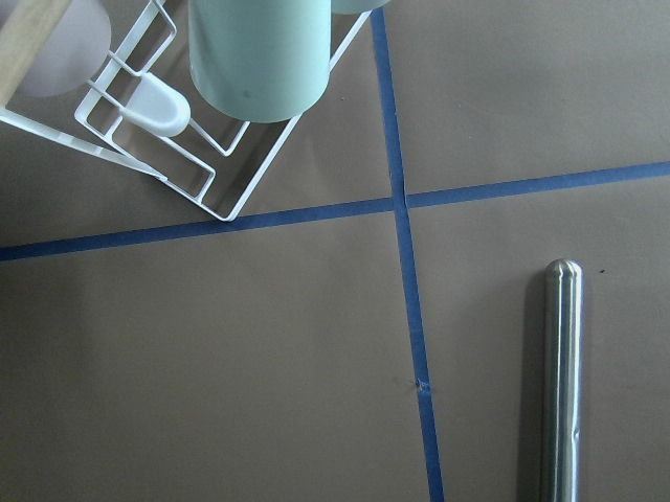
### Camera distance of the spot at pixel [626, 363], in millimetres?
347 mm

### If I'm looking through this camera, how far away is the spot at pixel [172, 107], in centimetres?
19.2 cm

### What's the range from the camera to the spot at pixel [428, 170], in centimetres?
34.6 cm

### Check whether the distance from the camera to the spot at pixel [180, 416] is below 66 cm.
Yes

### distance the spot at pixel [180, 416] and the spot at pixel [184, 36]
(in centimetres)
27.3 cm

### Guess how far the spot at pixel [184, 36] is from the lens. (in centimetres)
34.4 cm

